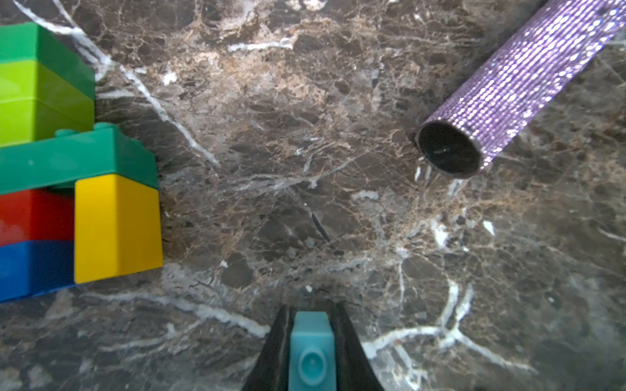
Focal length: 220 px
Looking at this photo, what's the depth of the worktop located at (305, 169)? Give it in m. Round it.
0.13 m
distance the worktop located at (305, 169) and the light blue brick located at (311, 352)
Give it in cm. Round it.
8 cm
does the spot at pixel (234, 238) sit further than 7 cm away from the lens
yes
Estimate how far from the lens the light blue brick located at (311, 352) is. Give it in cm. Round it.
7 cm
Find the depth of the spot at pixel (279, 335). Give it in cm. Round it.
7 cm
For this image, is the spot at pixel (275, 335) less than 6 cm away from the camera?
no
